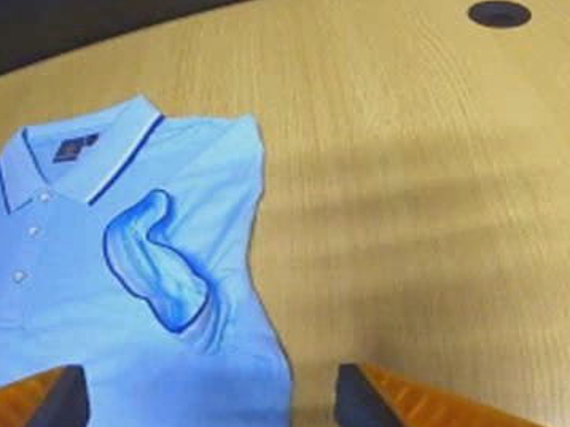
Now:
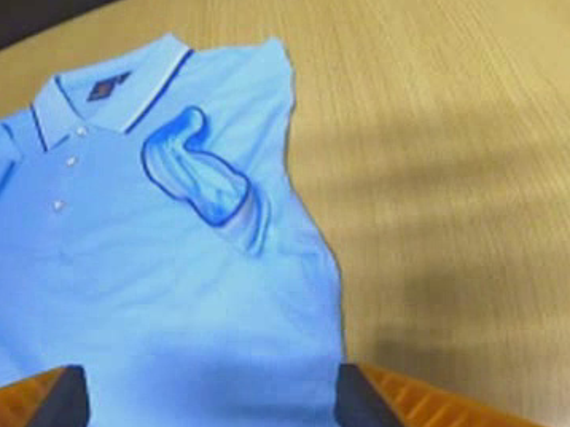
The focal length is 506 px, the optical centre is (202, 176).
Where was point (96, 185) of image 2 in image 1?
[58, 258]
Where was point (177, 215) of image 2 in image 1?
[137, 306]
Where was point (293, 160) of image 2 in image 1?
[260, 250]
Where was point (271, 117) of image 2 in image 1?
[238, 205]
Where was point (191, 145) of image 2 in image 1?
[155, 234]
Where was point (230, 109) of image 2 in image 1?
[197, 191]
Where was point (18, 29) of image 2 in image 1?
out of view
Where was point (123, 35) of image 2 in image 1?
[96, 85]
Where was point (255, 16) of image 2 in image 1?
[232, 76]
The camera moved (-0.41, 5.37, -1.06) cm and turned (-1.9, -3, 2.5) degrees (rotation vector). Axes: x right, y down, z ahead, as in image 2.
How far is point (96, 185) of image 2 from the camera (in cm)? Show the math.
Match in image 1: (58, 258)
Lens distortion: too large to triangulate
Depth ~ 40.1 cm
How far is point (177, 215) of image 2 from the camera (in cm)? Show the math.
Match in image 1: (137, 306)
Lens distortion: too large to triangulate
Depth ~ 34.0 cm
